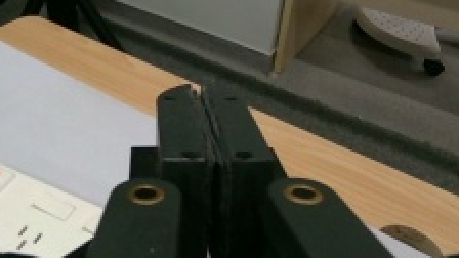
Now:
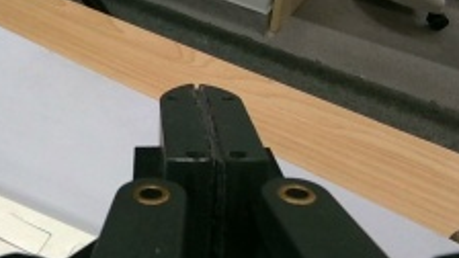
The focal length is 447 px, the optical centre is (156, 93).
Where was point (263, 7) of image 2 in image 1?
[267, 49]
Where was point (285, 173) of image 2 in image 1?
hidden
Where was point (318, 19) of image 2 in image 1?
[320, 62]
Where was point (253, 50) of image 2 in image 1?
[256, 89]
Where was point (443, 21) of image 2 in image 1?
[439, 67]
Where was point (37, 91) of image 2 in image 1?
[66, 109]
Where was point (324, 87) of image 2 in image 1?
[323, 125]
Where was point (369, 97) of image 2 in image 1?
[366, 136]
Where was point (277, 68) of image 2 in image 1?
[279, 106]
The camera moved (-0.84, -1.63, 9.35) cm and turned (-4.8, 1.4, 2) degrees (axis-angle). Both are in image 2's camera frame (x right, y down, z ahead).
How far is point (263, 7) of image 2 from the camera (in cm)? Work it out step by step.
Match in image 1: (267, 49)
Lens distortion: small
With the camera's turn undone = (267, 49) rotated by (4.8, -1.4, -2) degrees = (254, 7)
Shift in x = 254 - 263 = -9 px, too small to triangulate
Estimated depth ≈ 146.2 cm
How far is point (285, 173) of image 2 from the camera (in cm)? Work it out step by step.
Match in image 1: hidden, so can't triangulate
Estimated depth ≈ 28.7 cm
